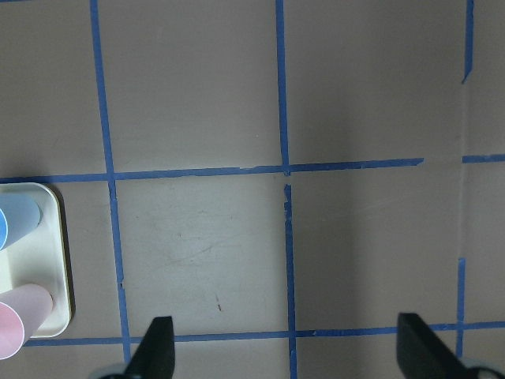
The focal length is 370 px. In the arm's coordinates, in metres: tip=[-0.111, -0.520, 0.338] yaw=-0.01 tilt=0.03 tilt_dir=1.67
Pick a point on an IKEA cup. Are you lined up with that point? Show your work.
IKEA cup: at (20, 212)
Where the gripper would land: (266, 211)
Offset right in the picture ≈ -0.308 m
Offset up in the picture ≈ 0.013 m
Picture right, in the arm's axes = (cos(yaw), sin(yaw)) = (cos(-0.01), sin(-0.01)) = (1.000, -0.010)
Picture up, in the arm's axes = (-sin(yaw), cos(yaw)) = (0.010, 1.000)
Move = offset right · picture right + offset up · picture up = -0.308 · (1.000, -0.010) + 0.013 · (0.010, 1.000) = (-0.308, 0.016) m
Target = tip + move = (-0.111, -0.520) + (-0.308, 0.016) = (-0.419, -0.504) m
Distance to move = √((-0.308)² + 0.016²) = 0.308 m
Lined up (within 0.02 m)? 0.308 ≥ 0.02, so no
